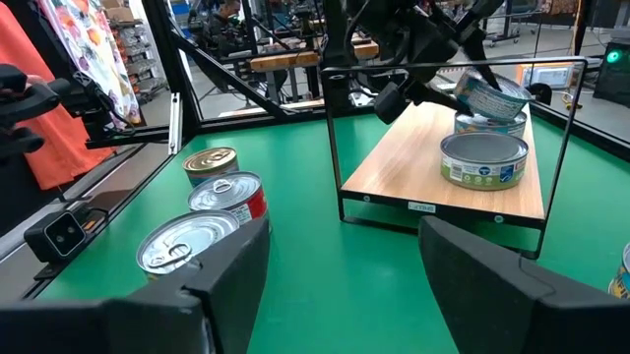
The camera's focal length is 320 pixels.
Prompt: How far apart are the fingertips and the silver-topped tin near (x=482, y=157) in centimeters? Number only.
Response: 26.6

Prompt: How far does the hand have to reach forward to get level with the tin beneath near (x=487, y=123) in centimeters? Number only.
Response: 28.9

Prompt: teleop check: sideways distance from claw to the tin beneath near (x=487, y=123) in centimeters? Number only. Count left as positive.
Response: -20.1

